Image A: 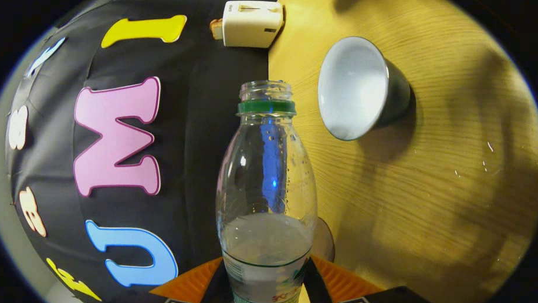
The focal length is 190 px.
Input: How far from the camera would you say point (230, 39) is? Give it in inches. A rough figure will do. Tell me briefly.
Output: 17 in, roughly.
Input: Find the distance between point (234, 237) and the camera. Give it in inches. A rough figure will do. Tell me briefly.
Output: Close to 4 in.
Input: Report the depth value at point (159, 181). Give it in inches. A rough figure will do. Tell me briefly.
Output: 17 in from the camera.
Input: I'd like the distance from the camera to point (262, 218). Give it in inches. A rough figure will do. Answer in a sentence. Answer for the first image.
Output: Point (262, 218) sits about 4 in away.
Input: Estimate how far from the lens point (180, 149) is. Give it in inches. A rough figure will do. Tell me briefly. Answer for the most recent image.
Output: Roughly 19 in from the viewpoint.
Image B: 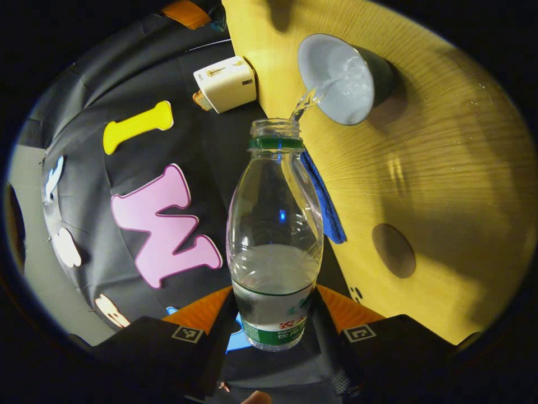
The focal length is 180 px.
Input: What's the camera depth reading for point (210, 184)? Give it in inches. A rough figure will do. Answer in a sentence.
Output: Its depth is about 20 in.
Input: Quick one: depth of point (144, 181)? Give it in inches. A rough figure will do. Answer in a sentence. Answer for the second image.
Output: Its depth is about 18 in.
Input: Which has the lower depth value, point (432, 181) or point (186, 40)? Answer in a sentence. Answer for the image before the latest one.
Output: Point (432, 181) sits closer.
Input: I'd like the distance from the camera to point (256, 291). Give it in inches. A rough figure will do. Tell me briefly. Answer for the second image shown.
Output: Maybe 4 in.
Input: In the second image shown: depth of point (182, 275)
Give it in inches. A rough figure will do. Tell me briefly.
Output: Somewhere near 18 in.
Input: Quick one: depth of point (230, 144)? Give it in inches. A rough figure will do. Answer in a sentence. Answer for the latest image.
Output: It's roughly 21 in from the lens.
